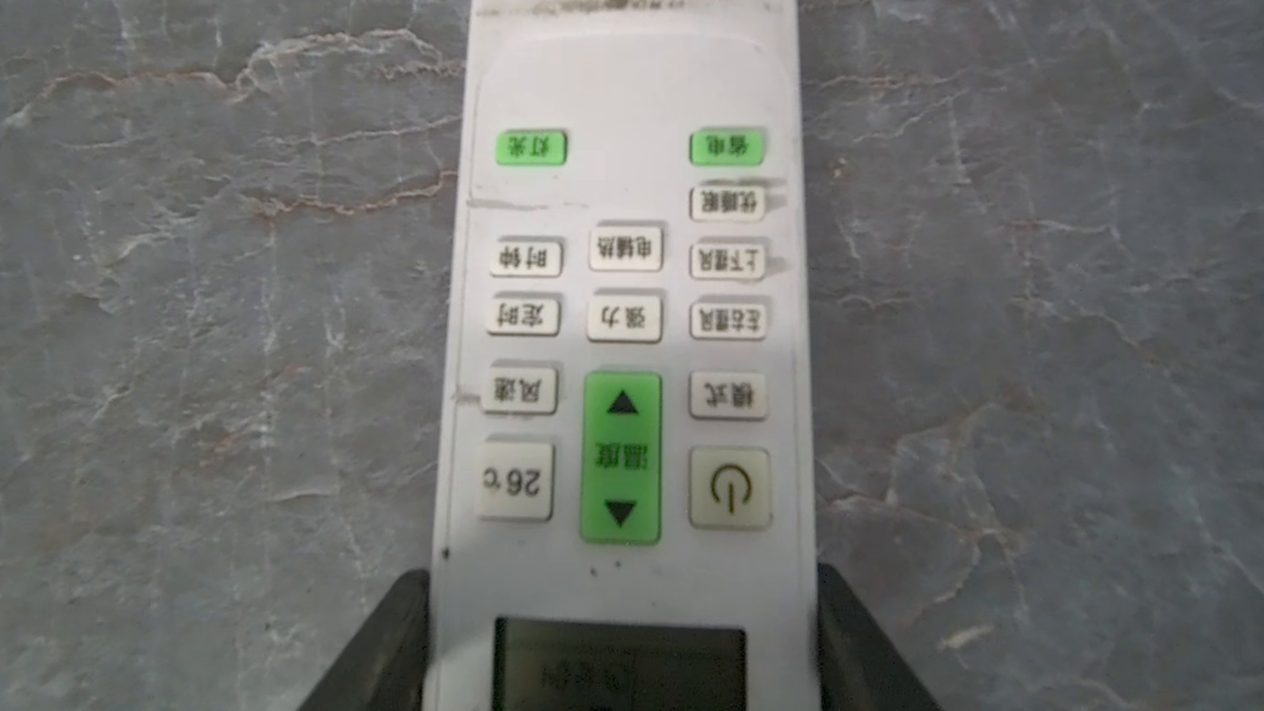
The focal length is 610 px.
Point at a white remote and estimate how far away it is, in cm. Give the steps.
Pixel: (619, 695)
Edges: (446, 368), (809, 368)
Size in the image = 809 − 446 = 363 px
Real size ≈ 5.3 cm
Depth = focal length × real size / size in the image = 610 × 5.3 / 363 = 8.9 cm
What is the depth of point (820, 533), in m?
0.101
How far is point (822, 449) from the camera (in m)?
0.103
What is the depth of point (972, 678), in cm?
9.6
